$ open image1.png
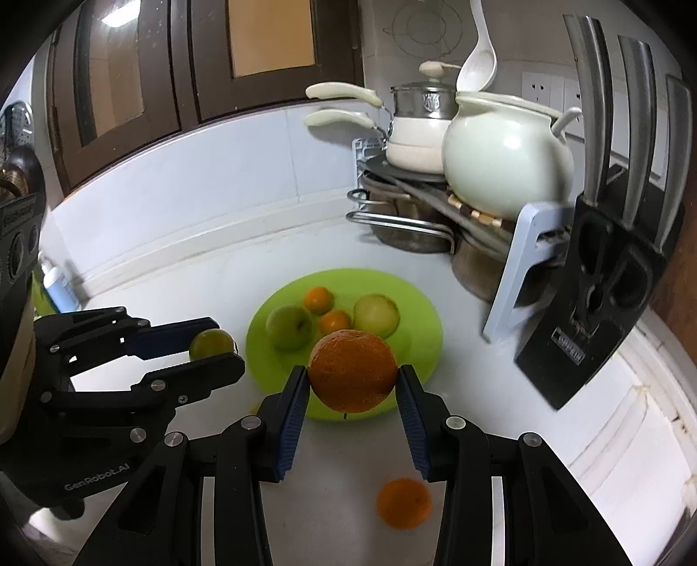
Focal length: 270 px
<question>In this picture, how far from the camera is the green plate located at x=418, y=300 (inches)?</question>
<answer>12.6 inches</answer>
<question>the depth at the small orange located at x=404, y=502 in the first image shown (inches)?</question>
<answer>5.7 inches</answer>
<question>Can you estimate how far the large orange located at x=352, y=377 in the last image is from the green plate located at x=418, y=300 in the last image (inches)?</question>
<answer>9.1 inches</answer>
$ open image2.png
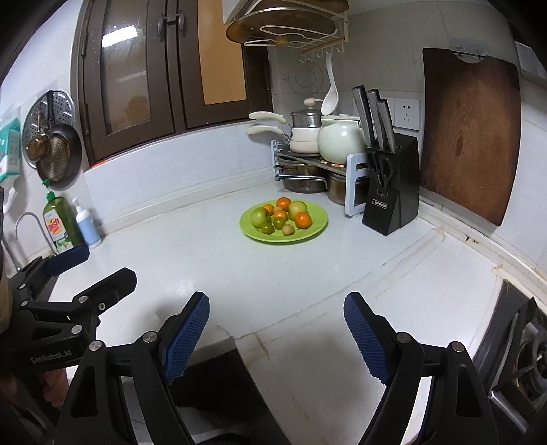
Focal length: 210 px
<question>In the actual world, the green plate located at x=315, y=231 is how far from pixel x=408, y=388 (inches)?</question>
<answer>16.5 inches</answer>
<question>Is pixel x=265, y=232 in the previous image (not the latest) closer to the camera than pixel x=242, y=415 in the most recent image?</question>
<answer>no</answer>
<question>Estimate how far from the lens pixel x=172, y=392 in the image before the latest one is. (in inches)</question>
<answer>3.7 inches</answer>
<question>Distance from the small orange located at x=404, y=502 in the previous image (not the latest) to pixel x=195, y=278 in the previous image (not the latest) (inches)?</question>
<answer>18.3 inches</answer>
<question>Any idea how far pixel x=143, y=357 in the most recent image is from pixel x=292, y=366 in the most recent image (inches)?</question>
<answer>8.7 inches</answer>
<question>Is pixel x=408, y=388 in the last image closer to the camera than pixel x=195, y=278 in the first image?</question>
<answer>yes</answer>
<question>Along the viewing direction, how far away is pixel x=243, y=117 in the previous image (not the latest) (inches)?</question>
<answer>15.1 inches</answer>
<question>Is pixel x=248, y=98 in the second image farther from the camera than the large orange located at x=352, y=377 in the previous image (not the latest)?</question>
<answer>yes</answer>
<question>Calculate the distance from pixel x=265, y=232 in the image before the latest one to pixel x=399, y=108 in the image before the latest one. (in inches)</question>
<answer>13.8 inches</answer>
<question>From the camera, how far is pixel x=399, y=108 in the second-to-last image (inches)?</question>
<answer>13.4 inches</answer>
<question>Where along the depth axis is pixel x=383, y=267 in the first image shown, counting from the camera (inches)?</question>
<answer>16.2 inches</answer>
